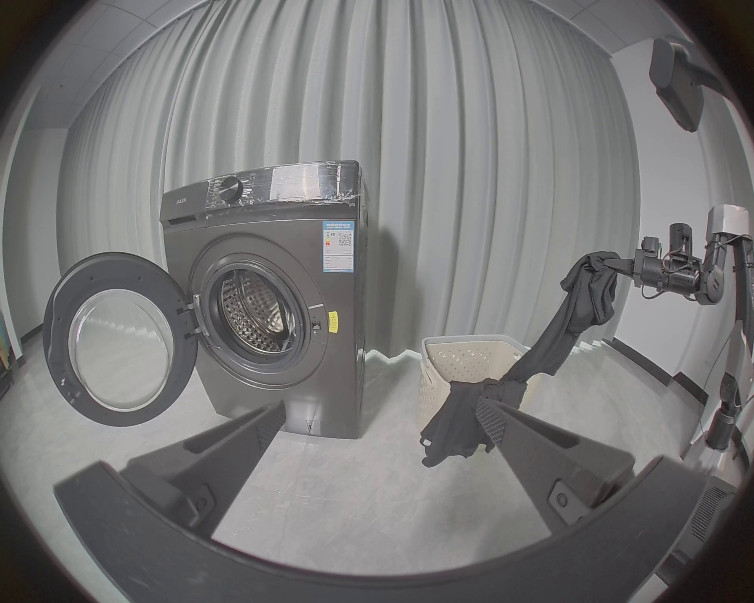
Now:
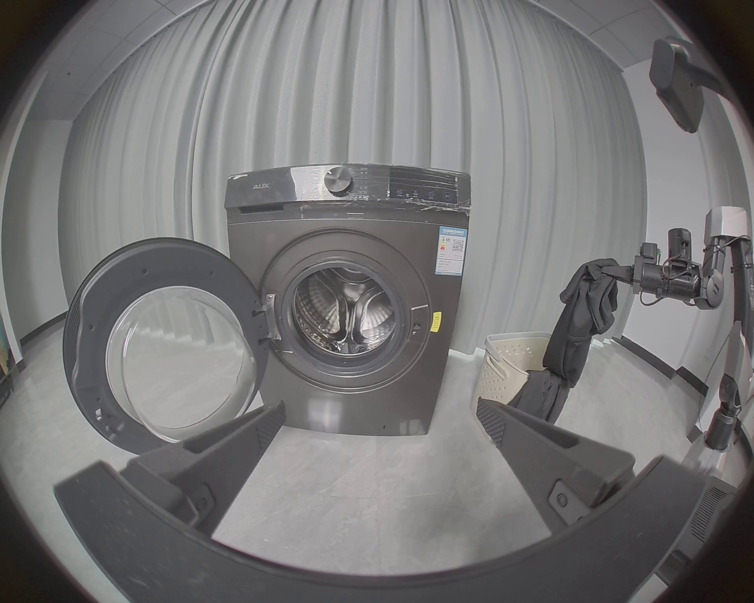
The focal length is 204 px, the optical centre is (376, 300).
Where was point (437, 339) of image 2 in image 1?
[338, 340]
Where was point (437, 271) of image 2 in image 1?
[325, 268]
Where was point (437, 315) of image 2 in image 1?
[333, 314]
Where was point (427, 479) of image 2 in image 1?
[346, 484]
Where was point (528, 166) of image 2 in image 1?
[490, 153]
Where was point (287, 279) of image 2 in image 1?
[205, 281]
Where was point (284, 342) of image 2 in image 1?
[212, 337]
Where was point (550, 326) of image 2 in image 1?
[525, 328]
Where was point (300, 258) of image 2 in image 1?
[213, 261]
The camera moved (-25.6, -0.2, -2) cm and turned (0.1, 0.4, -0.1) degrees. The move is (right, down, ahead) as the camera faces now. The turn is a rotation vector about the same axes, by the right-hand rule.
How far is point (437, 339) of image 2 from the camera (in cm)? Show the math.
In image 1: (338, 340)
Lens distortion: small
Without the rotation = (338, 340) rotated by (-0.1, -0.4, 0.1) degrees = (336, 340)
Disparity in x = 336 - 437 = -101 px
Pixels from centre = 336 - 376 = -40 px
Depth = (focal length * move right - pixels from centre * move ahead) / disparity = (204 * (-25.6) - (-40) * (-2)) / (-101) = (-5222.4 - 80) / (-101) = -5302.4 / (-101) = 52.5 cm
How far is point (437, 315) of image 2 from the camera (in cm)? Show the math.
In image 1: (333, 314)
Lens distortion: small
Without the rotation = (333, 314) rotated by (-0.1, -0.4, 0.1) degrees = (331, 314)
Disparity in x = 331 - 437 = -106 px
Pixels from centre = 331 - 376 = -45 px
Depth = (focal length * move right - pixels from centre * move ahead) / disparity = (204 * (-25.6) - (-45) * (-2)) / (-106) = (-5222.4 - 90) / (-106) = -5312.4 / (-106) = 50.1 cm
